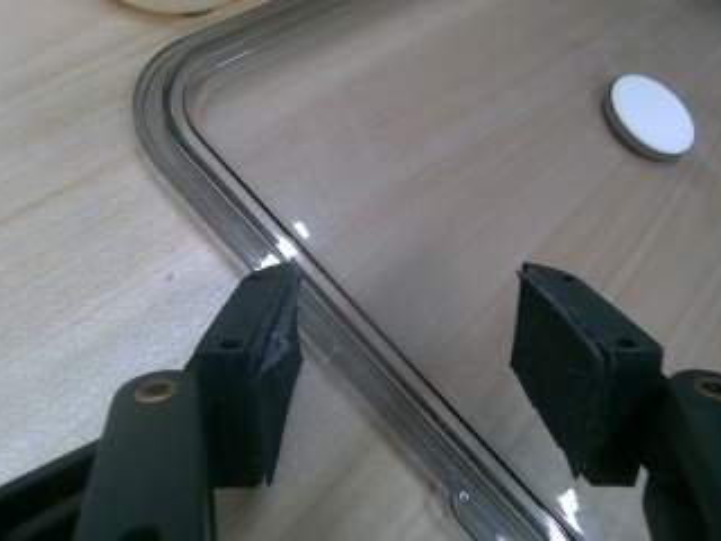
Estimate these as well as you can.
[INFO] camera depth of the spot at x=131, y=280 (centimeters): 10.8
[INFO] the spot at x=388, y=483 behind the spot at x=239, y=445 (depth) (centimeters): 3.6
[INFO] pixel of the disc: x=652, y=113
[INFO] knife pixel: Can't see any knife
